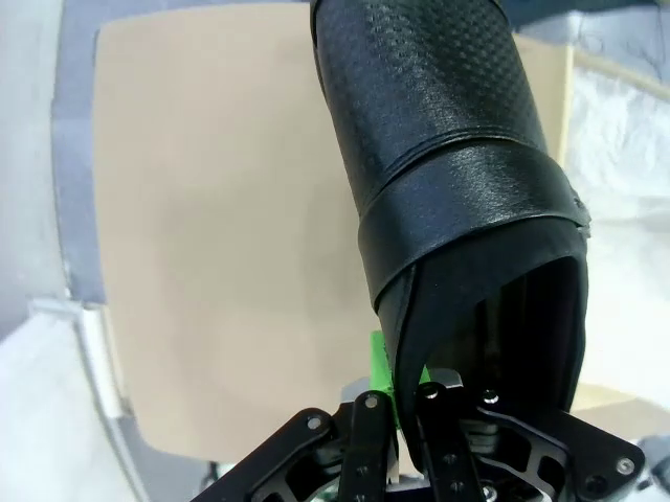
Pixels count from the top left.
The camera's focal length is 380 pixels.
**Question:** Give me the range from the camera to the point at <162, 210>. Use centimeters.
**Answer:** about 36.4 centimeters

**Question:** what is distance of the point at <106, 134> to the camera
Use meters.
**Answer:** about 0.331 meters

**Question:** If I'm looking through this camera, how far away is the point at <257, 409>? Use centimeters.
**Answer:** about 45.7 centimeters

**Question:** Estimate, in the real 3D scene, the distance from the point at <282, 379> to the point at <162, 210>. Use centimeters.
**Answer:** about 23.8 centimeters

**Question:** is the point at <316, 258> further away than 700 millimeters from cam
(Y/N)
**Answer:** N

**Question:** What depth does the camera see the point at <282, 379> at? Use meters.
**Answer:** about 0.439 meters

